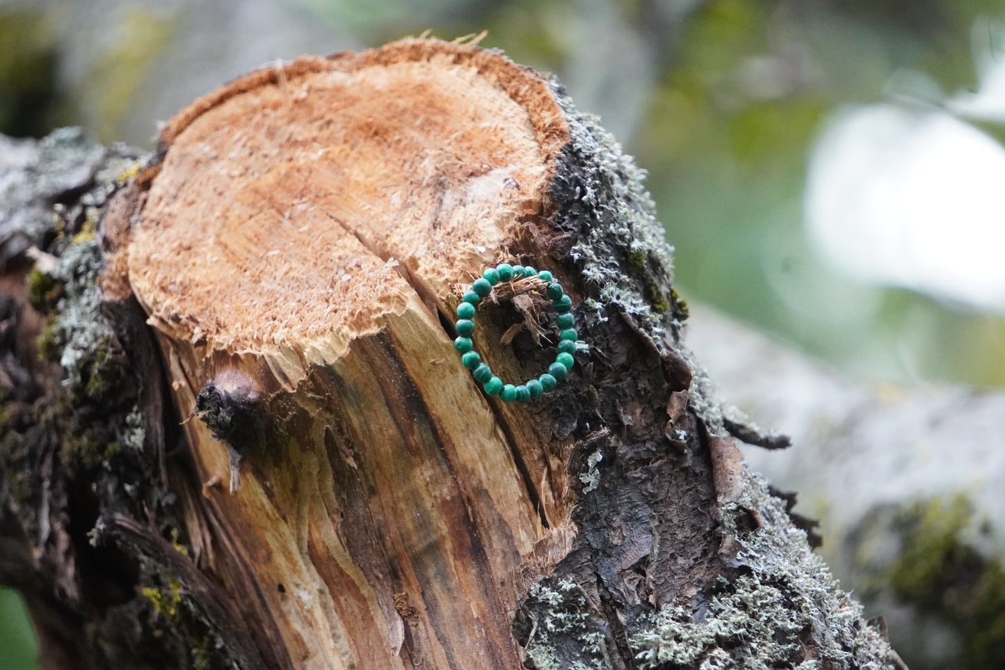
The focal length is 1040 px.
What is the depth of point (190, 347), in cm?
18.7
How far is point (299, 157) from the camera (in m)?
0.203
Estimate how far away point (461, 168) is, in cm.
18.7
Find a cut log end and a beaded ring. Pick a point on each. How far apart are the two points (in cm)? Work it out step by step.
Cut log end: pixel (339, 194), depth ≈ 19.4 cm
Beaded ring: pixel (485, 368), depth ≈ 16.9 cm
Offset across the image ≈ 4.2 cm
Depth offset = 19.4 − 16.9 = 2.5 cm
Straight-line distance = √(offset across the image² + depth offset²) = √(4.2² + 2.5²) = 4.9 cm
